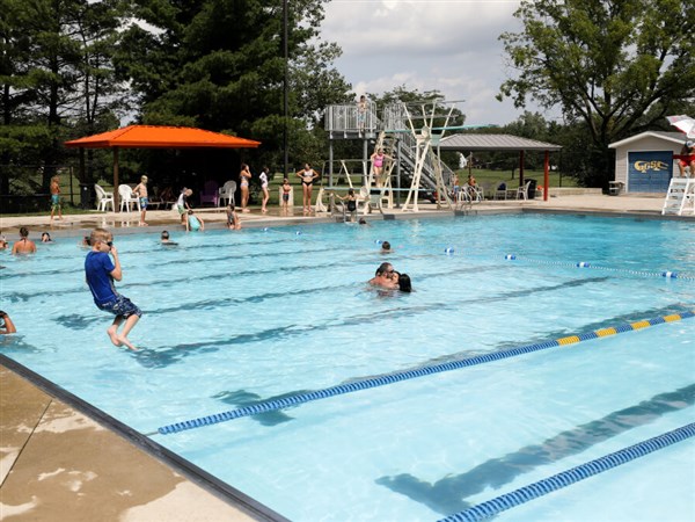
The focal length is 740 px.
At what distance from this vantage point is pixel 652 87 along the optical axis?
137ft

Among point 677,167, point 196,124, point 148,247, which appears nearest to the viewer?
point 148,247

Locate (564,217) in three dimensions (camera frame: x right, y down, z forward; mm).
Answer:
(7796, -1559, 26531)

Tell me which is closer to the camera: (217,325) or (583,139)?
(217,325)

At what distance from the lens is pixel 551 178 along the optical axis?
6241 cm

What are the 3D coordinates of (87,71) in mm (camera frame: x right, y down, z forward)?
(-10160, -7399, 28875)

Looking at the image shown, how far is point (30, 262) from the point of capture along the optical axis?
1506 centimetres

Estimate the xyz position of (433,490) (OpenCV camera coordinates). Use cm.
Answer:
(60, 158, 511)

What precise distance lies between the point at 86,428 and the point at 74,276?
9315 millimetres

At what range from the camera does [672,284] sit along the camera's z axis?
1262 centimetres

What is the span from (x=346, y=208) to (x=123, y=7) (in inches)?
573

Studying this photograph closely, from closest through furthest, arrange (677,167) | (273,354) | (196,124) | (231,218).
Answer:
(273,354)
(231,218)
(196,124)
(677,167)

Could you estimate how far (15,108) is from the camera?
28.7 meters

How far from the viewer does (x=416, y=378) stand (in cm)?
742

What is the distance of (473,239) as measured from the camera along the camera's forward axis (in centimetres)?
1958

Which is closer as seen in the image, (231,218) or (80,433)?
(80,433)

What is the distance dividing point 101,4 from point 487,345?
26.7m

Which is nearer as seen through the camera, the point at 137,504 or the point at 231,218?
the point at 137,504

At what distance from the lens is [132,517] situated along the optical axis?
3.60 meters

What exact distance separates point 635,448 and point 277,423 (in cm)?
283

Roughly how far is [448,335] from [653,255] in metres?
9.27

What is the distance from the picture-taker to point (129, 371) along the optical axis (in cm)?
773

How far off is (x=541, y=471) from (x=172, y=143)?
21.7 m
